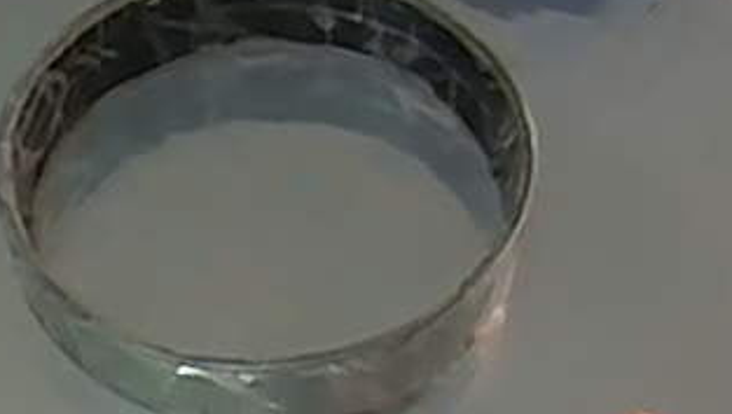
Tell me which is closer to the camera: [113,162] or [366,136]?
[113,162]

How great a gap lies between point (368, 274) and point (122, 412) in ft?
0.50

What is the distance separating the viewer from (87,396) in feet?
1.48

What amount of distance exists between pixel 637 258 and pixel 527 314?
0.166ft

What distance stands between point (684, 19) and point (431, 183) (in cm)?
12.4

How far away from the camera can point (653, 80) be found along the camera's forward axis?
0.55 metres

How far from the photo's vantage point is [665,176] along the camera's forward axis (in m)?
0.55

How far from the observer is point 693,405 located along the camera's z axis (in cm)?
55.1

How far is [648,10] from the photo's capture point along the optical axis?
0.57 metres

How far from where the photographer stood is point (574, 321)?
1.832 ft

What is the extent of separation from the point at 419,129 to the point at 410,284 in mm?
68

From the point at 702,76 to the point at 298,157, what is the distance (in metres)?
0.17

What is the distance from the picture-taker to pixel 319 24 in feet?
1.79

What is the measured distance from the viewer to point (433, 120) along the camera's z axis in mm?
545

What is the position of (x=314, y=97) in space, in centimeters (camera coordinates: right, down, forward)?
(-2.3, -4.8, 58.6)

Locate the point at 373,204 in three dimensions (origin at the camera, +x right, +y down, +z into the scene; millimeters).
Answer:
(3, -1, 580)

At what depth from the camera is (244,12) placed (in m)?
0.54

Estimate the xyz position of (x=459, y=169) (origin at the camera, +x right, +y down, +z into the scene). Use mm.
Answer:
(38, -15, 544)

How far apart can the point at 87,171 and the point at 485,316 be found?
17.5cm
